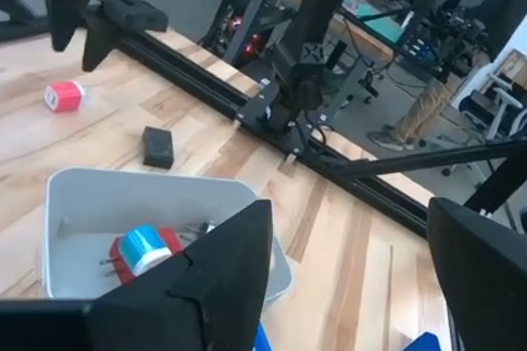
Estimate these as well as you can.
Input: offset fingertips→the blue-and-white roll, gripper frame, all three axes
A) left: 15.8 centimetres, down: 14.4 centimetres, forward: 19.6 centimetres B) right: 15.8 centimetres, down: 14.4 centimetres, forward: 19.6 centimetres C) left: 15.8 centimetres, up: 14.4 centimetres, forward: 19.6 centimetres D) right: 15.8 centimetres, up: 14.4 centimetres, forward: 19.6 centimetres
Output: A) left: 15.8 centimetres, down: 14.4 centimetres, forward: 19.6 centimetres
